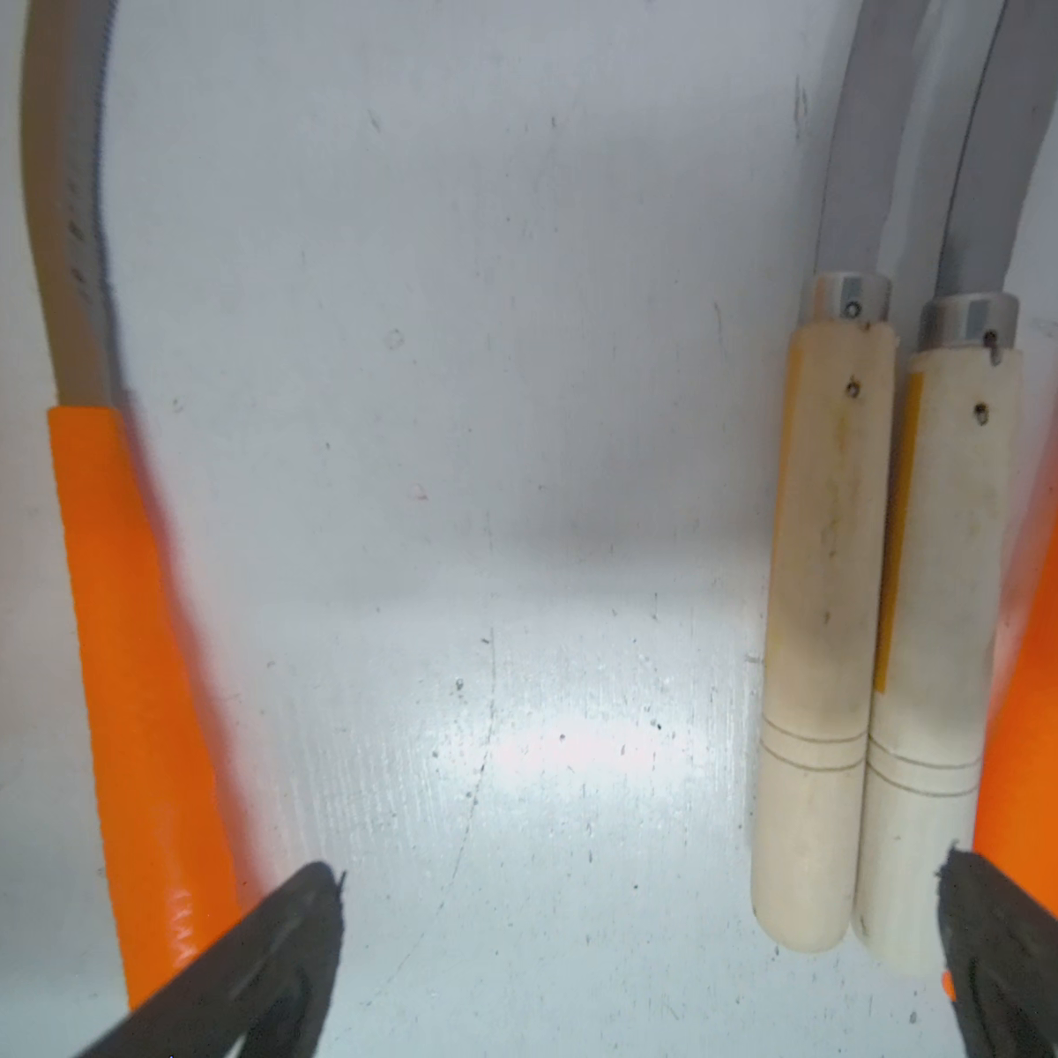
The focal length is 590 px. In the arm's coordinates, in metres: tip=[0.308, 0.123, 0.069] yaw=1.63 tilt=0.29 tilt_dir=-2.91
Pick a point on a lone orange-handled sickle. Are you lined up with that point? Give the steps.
Lone orange-handled sickle: at (129, 641)
Going straight down, the gripper lands at: (605, 719)
Error right in the image ≈ -0.111 m
Error up in the image ≈ 0.020 m
Image right, in the arm's axes = (cos(yaw), sin(yaw)) = (cos(1.63), sin(1.63)) = (-0.059, 0.998)
Image up, in the arm's axes = (-sin(yaw), cos(yaw)) = (-0.998, -0.059)
Move = error right × image right + error up × image up = -0.111 × (-0.059, 0.998) + 0.020 × (-0.998, -0.059) = (-0.013, -0.112) m
Target = tip + move = (0.308, 0.123) + (-0.013, -0.112) = (0.295, 0.011) m
Length of the move = √((-0.013)² + (-0.112)²) = 0.113 m
Lined up (within 0.02 m)? 0.113 ≥ 0.02, so no
